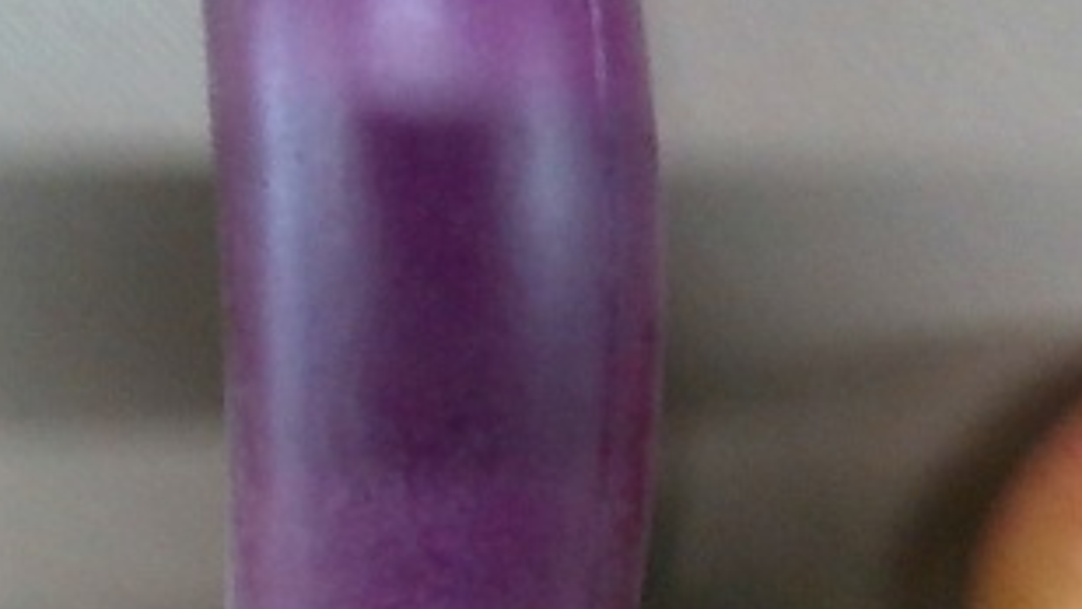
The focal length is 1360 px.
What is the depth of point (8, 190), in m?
0.145
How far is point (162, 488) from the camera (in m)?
0.154
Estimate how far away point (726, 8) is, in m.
0.150
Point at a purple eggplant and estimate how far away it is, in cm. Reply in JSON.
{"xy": [439, 162], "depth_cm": 10.0}
